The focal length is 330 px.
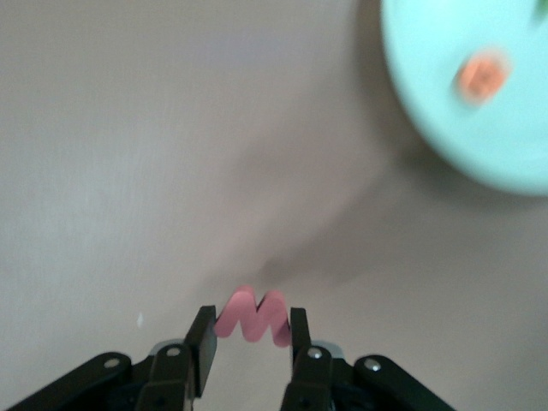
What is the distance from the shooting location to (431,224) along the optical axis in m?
0.21

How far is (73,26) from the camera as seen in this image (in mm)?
179

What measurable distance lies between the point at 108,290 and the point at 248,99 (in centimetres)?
14.3

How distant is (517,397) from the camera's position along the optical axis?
0.23 m

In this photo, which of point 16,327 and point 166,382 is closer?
point 166,382

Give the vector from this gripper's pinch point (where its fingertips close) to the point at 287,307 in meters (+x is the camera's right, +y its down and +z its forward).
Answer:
(0.018, 0.004, 0.046)

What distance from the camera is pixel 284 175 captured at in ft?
0.65

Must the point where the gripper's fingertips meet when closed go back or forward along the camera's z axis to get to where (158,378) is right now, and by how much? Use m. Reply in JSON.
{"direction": "back", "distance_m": 0.061}

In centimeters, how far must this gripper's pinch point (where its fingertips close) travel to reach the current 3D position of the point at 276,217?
6.6

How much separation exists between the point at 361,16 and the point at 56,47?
6.72 inches

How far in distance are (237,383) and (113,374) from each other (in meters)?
0.13

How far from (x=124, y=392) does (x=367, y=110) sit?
17.9 centimetres

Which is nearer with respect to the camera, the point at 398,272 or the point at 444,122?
the point at 444,122

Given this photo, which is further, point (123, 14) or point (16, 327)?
point (16, 327)

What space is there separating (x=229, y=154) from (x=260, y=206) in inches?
1.41

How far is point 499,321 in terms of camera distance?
0.22 meters

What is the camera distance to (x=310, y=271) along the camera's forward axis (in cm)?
20.7

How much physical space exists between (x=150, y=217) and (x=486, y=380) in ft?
0.82

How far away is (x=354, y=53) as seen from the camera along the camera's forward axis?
190 mm

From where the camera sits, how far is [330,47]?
18.9 centimetres

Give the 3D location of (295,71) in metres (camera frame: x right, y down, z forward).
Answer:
(0.011, -0.078, 0.190)

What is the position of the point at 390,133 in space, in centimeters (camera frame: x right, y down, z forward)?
(6.8, -4.4, 19.8)

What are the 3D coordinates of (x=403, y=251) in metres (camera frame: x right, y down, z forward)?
(0.081, 0.028, 0.209)

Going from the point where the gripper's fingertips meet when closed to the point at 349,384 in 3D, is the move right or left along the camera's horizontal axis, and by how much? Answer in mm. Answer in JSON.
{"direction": "right", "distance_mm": 35}

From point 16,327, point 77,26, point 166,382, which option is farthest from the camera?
point 16,327

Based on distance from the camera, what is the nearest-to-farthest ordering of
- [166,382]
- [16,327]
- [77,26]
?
[166,382] → [77,26] → [16,327]

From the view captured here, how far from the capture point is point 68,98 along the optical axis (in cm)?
18.4
